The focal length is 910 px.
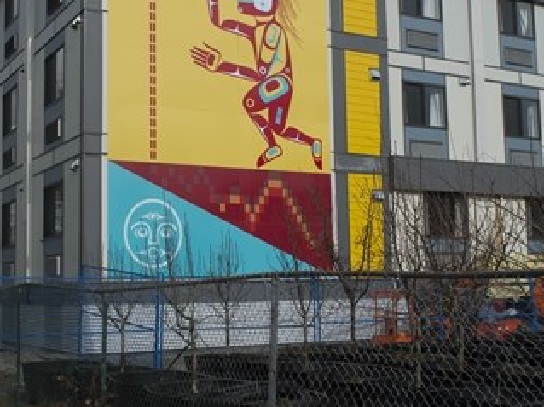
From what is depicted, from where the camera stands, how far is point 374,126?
2421 cm

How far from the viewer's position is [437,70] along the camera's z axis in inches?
1074

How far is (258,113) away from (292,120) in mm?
1000

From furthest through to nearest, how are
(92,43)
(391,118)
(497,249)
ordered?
(391,118), (92,43), (497,249)

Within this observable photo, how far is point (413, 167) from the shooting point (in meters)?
24.5

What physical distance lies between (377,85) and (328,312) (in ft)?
54.0

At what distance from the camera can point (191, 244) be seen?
20693 mm

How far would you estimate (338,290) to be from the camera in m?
12.8

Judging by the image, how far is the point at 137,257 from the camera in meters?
20.3

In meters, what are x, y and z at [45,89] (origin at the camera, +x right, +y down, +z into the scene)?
(-5.78, -2.91, 23.15)

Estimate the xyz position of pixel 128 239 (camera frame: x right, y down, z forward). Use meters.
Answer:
(-3.17, 0.79, 20.16)

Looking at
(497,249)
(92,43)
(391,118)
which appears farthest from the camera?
(391,118)

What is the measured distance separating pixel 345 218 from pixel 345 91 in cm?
331

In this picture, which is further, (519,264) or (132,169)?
(132,169)

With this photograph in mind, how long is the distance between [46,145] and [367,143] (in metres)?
8.23

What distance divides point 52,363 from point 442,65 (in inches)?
805

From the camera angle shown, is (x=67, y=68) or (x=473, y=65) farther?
(x=473, y=65)

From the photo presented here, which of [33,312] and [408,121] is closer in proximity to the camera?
[33,312]

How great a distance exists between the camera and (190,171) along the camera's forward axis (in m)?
21.0

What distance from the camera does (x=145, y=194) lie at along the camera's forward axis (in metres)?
20.4

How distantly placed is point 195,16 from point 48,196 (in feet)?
18.8

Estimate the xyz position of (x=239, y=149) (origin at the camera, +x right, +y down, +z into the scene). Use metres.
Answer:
(-0.77, -1.30, 21.70)

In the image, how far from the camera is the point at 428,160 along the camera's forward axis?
24.0m
